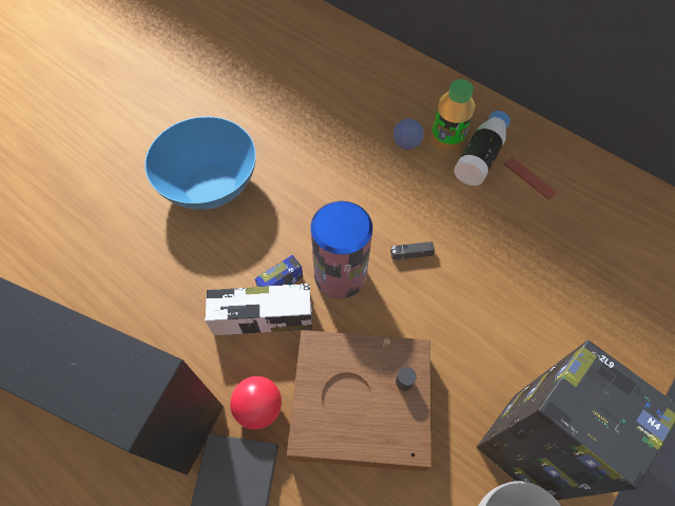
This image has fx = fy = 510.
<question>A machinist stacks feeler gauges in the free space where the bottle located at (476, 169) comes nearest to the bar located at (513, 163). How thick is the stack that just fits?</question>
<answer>1.7 cm</answer>
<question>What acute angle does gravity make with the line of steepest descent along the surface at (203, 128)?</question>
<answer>21 deg</answer>
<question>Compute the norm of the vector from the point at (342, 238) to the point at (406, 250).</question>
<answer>14.2 cm</answer>
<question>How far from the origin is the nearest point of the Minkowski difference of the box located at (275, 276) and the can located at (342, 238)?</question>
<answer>1.4 cm</answer>
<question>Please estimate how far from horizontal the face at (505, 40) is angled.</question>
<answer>90 deg</answer>
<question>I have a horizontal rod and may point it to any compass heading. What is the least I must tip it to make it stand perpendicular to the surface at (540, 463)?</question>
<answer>0 deg</answer>
